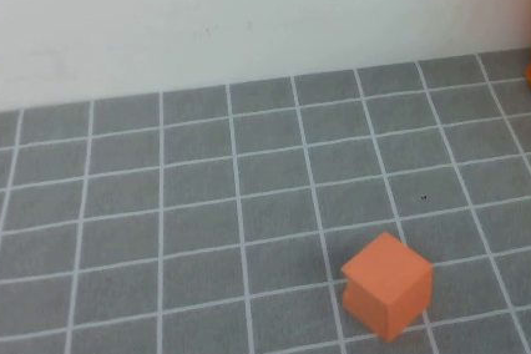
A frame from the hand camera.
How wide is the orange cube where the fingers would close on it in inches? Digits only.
2.1
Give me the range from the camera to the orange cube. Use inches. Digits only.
16.3
